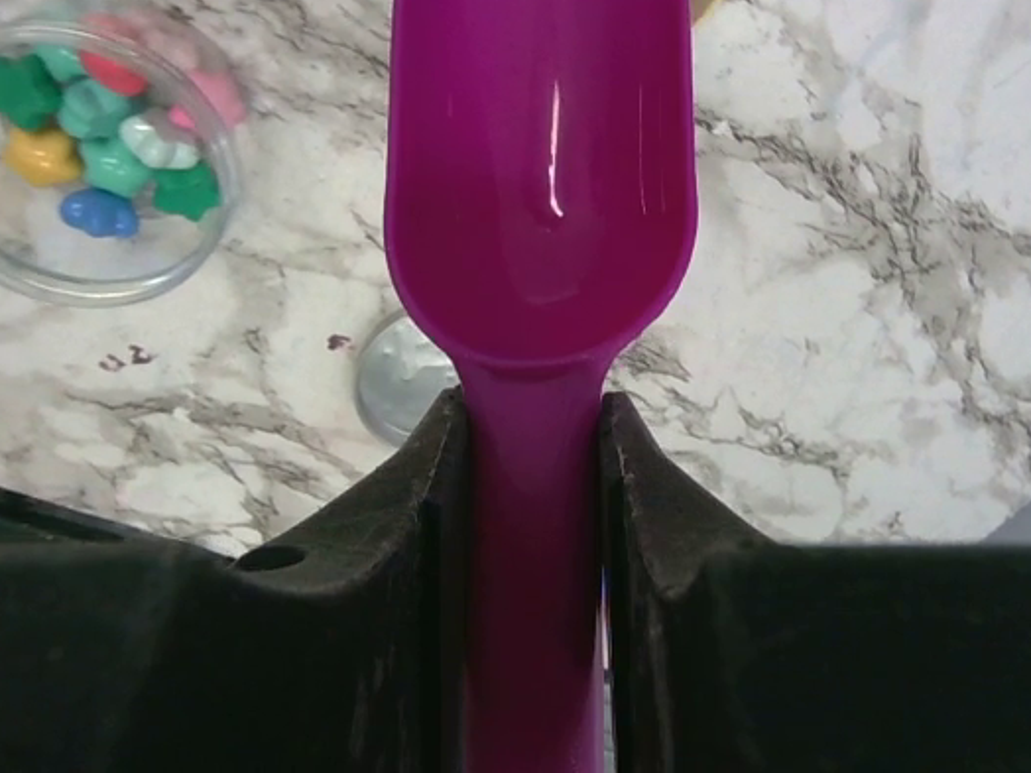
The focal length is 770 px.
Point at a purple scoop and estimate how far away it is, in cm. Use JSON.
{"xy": [540, 201], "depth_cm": 15.7}
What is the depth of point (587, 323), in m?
0.137
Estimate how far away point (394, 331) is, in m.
0.338
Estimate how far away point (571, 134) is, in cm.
15.9
